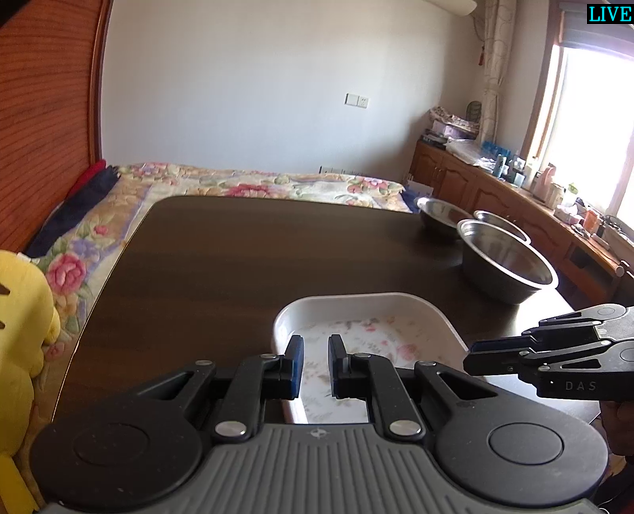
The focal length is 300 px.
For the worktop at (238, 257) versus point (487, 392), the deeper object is the worktop at (238, 257).
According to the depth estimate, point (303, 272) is 33.2 centimetres from the camera.
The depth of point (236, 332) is 24.4 centimetres.
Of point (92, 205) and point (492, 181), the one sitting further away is point (492, 181).
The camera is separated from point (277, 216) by 43.2 centimetres.
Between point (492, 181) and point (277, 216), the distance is 158.2 centimetres.
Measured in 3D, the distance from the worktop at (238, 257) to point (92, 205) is 77.6 centimetres.
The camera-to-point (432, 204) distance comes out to 52.4 centimetres.
